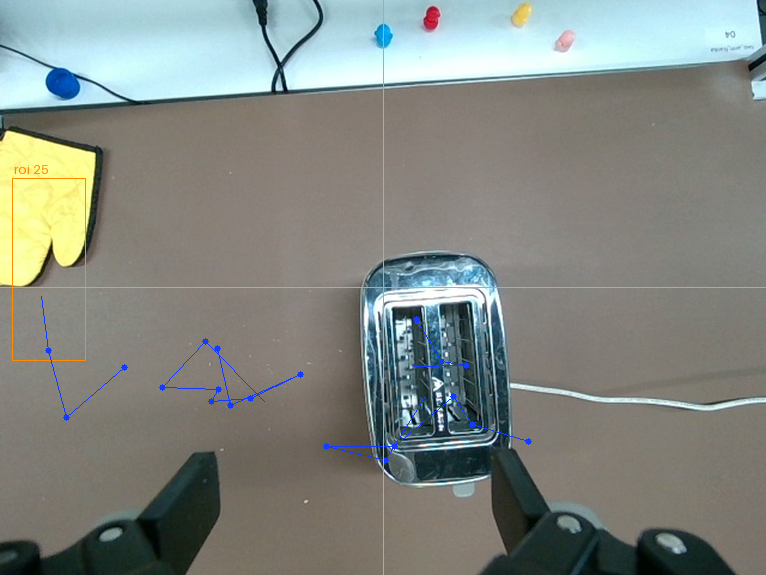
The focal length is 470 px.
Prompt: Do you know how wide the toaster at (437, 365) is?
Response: around 154 millimeters

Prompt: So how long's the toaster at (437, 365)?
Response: around 245 millimeters

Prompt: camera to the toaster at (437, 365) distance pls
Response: around 492 millimeters

